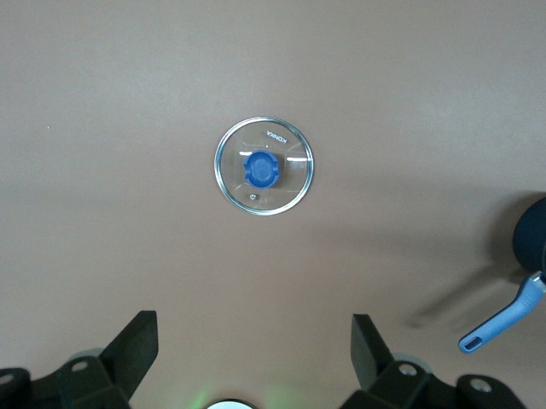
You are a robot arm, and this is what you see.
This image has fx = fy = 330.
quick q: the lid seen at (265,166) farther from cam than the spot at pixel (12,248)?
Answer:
No
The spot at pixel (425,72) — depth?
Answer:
537 millimeters
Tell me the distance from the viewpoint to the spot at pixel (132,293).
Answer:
653 millimeters
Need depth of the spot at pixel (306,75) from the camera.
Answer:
547 millimeters
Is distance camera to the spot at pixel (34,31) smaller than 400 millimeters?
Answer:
No
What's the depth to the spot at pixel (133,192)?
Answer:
607 millimeters
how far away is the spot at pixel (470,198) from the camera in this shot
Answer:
577 millimeters
